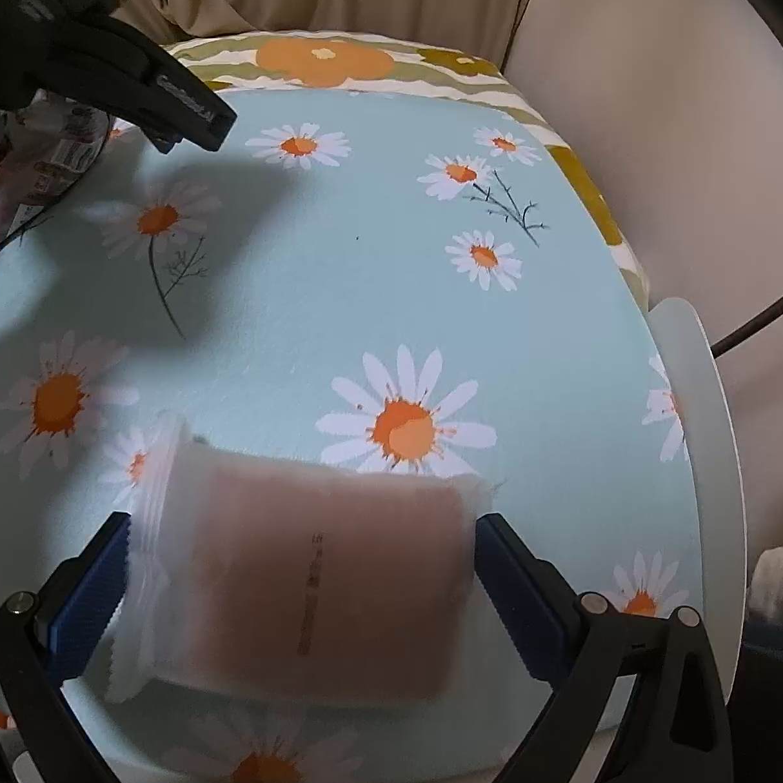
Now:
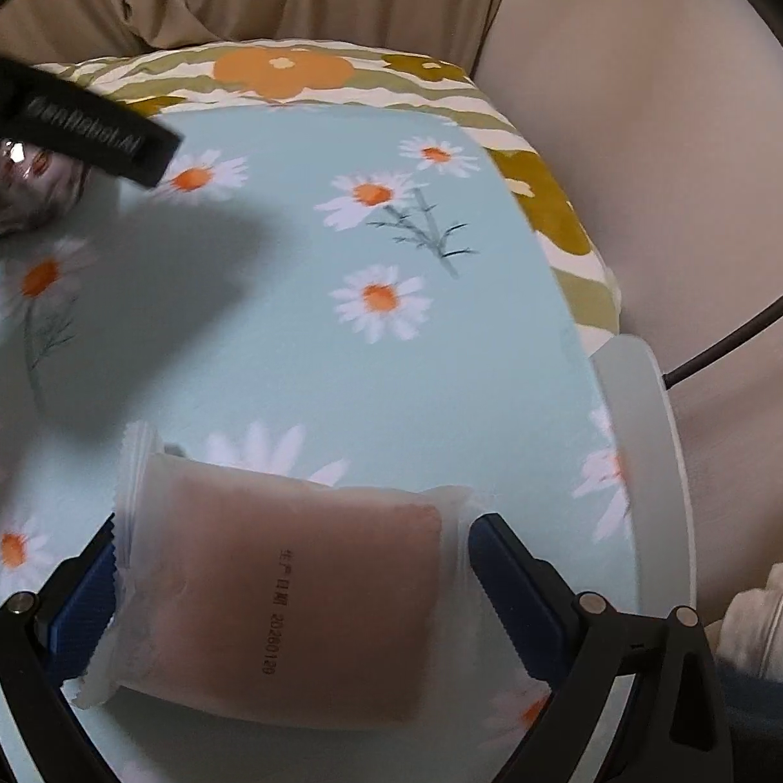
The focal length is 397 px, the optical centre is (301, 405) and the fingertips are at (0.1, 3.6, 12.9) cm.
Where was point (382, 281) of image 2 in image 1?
[483, 243]
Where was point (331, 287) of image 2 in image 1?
[443, 243]
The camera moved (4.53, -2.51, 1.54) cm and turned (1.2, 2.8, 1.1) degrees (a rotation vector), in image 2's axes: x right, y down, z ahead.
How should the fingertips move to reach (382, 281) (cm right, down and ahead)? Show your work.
Match in image 1: (483, 243)
Lens distortion: too large to triangulate
Depth by eye ≈ 15.8 cm
Right of the camera ≈ 3.4 cm
Down from the camera ≈ -5.2 cm
From the fingertips = (right, down, depth) - fingertips = (3.4, -5.2, 15.8) - (0.1, 3.6, 12.9) = (3.3, -8.8, 2.9) cm
Between the fingers? no
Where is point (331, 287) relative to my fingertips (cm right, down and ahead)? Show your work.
Match in image 1: (443, 243)
Lens distortion: too large to triangulate
Depth by eye ≈ 15.6 cm
Right of the camera ≈ 1.2 cm
Down from the camera ≈ -4.8 cm
From the fingertips = (right, down, depth) - fingertips = (1.2, -4.8, 15.6) - (0.1, 3.6, 12.9) = (1.1, -8.4, 2.7) cm
Between the fingers? no
